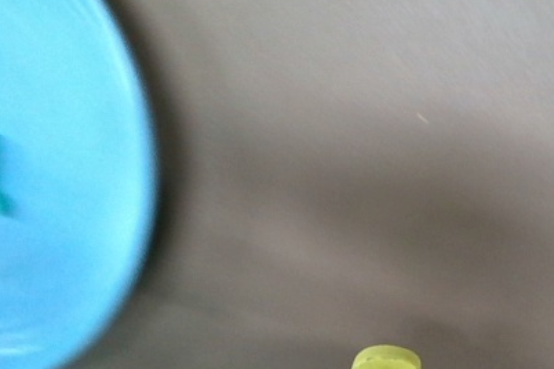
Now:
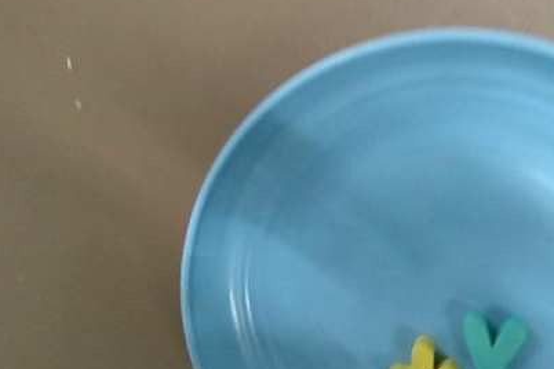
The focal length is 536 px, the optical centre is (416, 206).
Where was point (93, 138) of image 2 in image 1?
out of view
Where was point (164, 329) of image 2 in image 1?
out of view
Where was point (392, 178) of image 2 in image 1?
out of view
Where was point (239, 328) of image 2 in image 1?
out of view
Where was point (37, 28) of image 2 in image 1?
out of view
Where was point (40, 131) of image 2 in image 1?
out of view
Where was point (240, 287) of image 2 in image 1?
out of view
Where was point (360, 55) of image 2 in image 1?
out of view
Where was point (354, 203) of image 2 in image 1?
out of view
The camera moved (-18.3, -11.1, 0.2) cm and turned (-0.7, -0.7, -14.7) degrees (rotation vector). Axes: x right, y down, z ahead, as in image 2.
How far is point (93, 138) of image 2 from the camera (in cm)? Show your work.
In image 1: out of view, so can't triangulate
Estimated depth ~ 21.4 cm
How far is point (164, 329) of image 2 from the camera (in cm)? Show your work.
In image 1: out of view, so can't triangulate
Estimated depth ~ 22.8 cm
